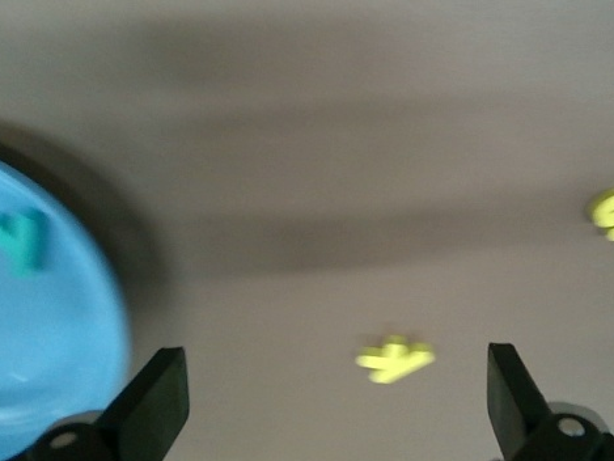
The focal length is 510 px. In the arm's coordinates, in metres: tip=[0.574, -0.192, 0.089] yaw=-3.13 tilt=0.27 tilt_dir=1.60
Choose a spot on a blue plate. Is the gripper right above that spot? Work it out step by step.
Blue plate: pixel (54, 354)
Where the gripper would land: (349, 221)
Gap right in the picture: about -0.162 m
Gap up in the picture: about -0.072 m
Picture right, in the arm's axes = (cos(yaw), sin(yaw)) = (cos(-3.13), sin(-3.13)) = (-1.000, -0.012)
Picture up, in the arm's axes = (-sin(yaw), cos(yaw)) = (0.012, -1.000)
Move = gap right * picture right + gap up * picture up = -0.162 * (-1.000, -0.012) + (-0.072) * (0.012, -1.000) = (0.161, 0.074) m
New position = tip + move = (0.574, -0.192) + (0.161, 0.074) = (0.735, -0.118) m
Distance to move = sqrt(0.161^2 + 0.074^2) = 0.177 m
Lined up (within 0.02 m)? 0.177 >= 0.02, so no
